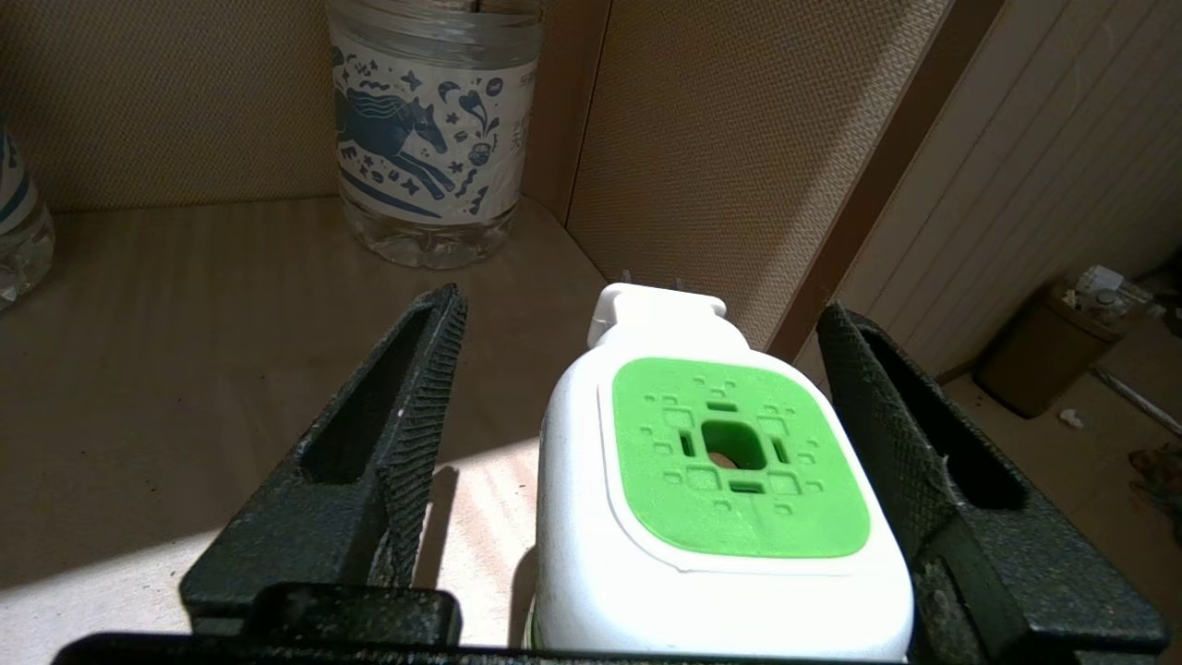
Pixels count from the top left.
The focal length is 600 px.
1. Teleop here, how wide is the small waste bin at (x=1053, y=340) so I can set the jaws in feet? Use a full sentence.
The real width of the small waste bin at (x=1053, y=340) is roughly 0.6 feet.
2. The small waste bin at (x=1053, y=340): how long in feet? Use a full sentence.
The longest side of the small waste bin at (x=1053, y=340) is approximately 0.9 feet.
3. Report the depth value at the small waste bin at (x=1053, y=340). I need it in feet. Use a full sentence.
The distance between the lens and the small waste bin at (x=1053, y=340) is 4.3 feet.
